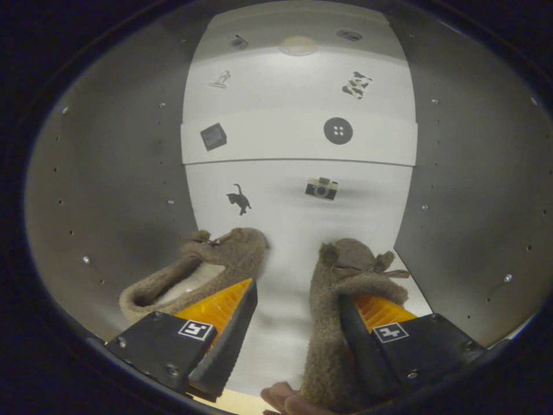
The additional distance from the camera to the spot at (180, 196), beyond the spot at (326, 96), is 6.2cm.
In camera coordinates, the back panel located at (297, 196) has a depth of 26.2cm.
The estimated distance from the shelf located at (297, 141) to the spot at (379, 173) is 12.5cm.
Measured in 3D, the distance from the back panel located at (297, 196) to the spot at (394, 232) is 17.8cm.
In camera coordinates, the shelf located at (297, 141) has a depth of 23.1cm.
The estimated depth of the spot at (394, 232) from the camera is 26.0cm.
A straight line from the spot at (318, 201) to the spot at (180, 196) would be 21.0cm long.
